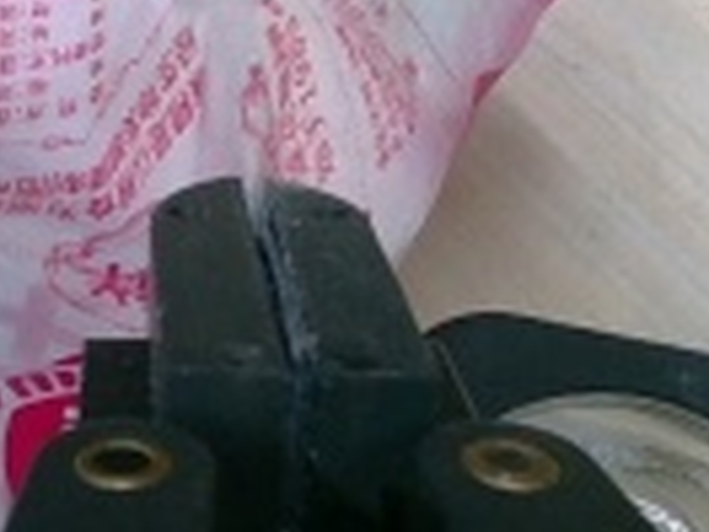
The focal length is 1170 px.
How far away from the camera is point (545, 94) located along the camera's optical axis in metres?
0.276

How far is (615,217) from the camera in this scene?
26.8 centimetres

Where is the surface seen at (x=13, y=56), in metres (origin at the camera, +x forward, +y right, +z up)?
(0.164, -0.050, 0.031)

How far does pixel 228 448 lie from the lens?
0.263 ft

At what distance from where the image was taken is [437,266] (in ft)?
0.878

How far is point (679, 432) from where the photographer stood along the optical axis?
0.178 m

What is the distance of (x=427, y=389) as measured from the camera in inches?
3.20

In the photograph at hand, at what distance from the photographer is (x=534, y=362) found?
0.584 feet

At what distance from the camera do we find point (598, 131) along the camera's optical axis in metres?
0.273

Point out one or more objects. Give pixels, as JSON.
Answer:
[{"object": "small clear glass vessel", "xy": [674, 502]}, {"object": "pouch", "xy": [142, 67]}]

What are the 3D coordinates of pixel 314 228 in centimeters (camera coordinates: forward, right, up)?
(10.2, -0.4, 0.3)
